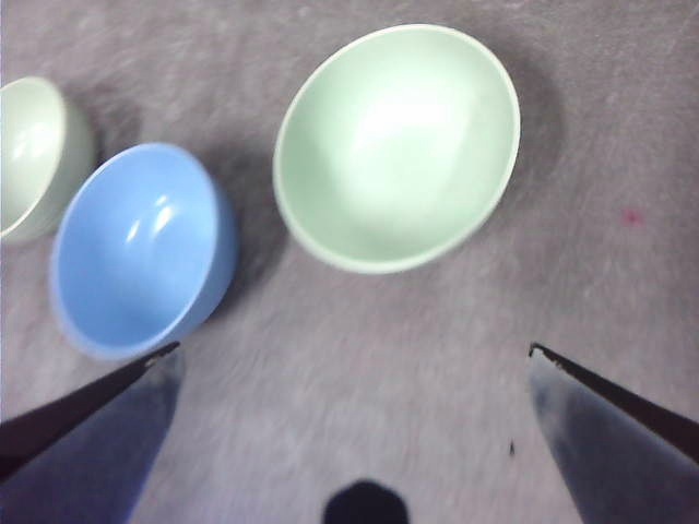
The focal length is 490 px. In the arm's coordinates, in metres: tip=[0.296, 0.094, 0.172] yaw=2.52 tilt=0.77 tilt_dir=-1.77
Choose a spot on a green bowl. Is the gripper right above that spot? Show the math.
Green bowl: at (395, 147)
Spot straight below the gripper: (460, 389)
Error right in the picture ≈ -0.030 m
Error up in the picture ≈ 0.151 m
Picture right, in the arm's axes = (cos(yaw), sin(yaw)) = (cos(2.52), sin(2.52)) = (-0.813, 0.582)
Picture up, in the arm's axes = (-sin(yaw), cos(yaw)) = (-0.582, -0.813)
Move = error right * picture right + error up * picture up = -0.030 * (-0.813, 0.582) + 0.151 * (-0.582, -0.813) = (-0.063, -0.140) m
Target = tip + move = (0.296, 0.094) + (-0.063, -0.140) = (0.233, -0.046) m
Length of the move = sqrt((-0.063)^2 + (-0.140)^2) = 0.154 m
Lined up (within 0.02 m)? 0.154 >= 0.02, so no
